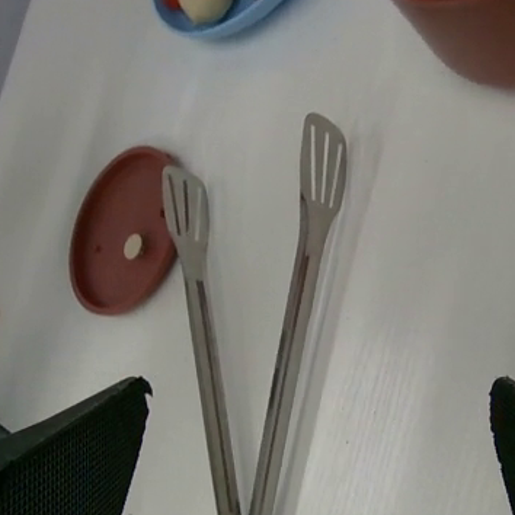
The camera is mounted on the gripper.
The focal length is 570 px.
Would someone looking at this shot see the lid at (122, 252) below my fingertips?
no
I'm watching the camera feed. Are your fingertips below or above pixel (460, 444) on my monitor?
above
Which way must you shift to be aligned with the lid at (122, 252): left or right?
left
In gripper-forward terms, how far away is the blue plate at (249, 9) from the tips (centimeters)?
34.6cm
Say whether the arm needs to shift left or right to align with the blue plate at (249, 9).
left
